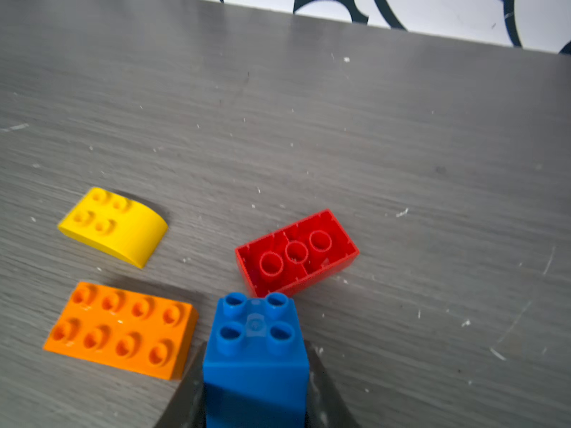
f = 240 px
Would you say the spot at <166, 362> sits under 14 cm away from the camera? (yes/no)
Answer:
Yes.
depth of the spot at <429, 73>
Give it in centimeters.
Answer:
29.2
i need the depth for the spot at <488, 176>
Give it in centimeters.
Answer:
20.7
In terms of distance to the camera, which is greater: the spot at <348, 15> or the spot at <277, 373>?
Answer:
spot at <348, 15>
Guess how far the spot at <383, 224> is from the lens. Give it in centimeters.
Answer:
17.3
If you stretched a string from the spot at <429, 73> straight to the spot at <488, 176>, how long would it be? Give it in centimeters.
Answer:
14.7
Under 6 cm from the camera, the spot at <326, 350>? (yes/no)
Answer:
No.
